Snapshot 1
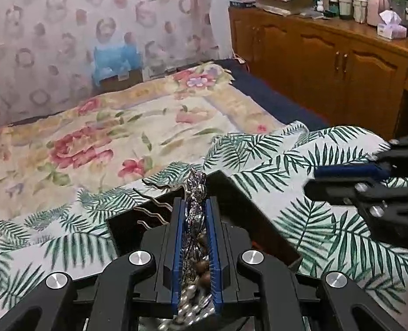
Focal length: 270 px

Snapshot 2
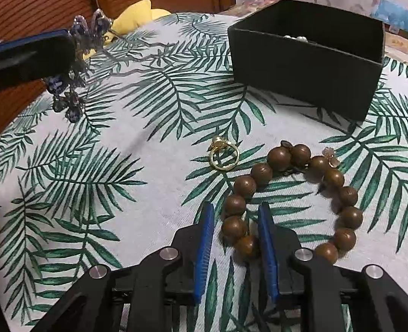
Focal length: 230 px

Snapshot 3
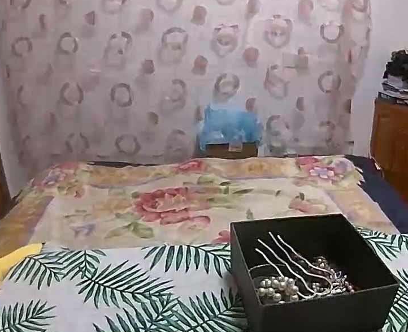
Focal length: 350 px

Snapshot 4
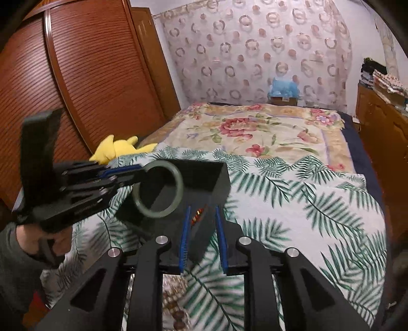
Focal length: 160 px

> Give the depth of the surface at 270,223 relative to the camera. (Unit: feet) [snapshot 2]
0.3
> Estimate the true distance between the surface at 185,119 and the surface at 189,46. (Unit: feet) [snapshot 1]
3.9
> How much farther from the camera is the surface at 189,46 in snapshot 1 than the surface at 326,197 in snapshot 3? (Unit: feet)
2.4
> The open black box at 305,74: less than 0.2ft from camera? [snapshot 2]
No.
